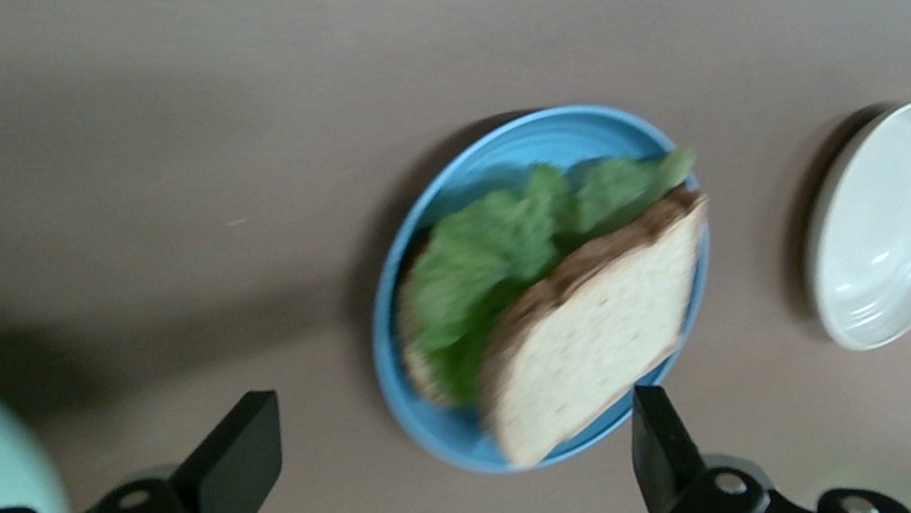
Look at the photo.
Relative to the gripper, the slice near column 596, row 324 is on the right.
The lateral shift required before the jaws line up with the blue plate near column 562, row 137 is 4.4 cm to the right.
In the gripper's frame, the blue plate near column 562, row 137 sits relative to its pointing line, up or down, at 6.9 cm up.
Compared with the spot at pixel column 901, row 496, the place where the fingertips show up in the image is higher.
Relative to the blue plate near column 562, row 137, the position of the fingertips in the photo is lower.
